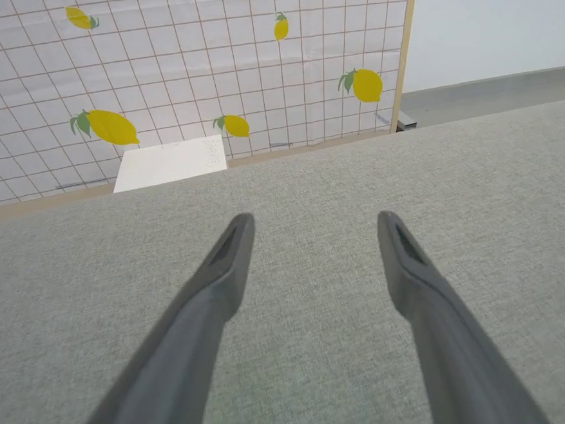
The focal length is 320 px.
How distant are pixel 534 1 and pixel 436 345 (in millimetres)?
1316

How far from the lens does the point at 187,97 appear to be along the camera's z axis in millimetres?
687

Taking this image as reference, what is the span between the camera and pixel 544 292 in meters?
0.15

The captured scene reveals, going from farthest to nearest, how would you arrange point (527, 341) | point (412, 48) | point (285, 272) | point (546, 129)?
point (412, 48) → point (546, 129) → point (285, 272) → point (527, 341)

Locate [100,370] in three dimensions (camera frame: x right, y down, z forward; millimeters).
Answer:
(-84, 74, 152)

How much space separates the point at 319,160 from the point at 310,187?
0.04 meters

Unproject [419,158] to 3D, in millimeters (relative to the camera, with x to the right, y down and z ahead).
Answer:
(114, -45, 255)

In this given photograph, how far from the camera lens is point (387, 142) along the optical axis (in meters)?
0.28

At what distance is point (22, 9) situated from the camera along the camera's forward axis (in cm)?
52.4

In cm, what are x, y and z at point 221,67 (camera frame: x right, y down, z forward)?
(-12.8, -30.5, 66.2)

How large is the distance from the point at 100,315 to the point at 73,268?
0.05 meters

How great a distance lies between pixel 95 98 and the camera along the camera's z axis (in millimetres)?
646

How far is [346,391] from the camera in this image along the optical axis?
0.428ft

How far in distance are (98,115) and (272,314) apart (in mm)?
684

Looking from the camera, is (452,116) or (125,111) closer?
(125,111)

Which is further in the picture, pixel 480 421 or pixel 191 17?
pixel 191 17

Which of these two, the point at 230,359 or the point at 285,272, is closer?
the point at 230,359

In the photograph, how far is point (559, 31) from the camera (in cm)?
97.5

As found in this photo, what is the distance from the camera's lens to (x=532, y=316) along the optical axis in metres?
0.14

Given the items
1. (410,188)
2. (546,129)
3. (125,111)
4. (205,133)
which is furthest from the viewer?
(205,133)

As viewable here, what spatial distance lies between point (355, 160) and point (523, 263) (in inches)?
5.61

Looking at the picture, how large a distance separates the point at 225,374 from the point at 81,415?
0.06m

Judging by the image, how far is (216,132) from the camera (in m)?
0.76
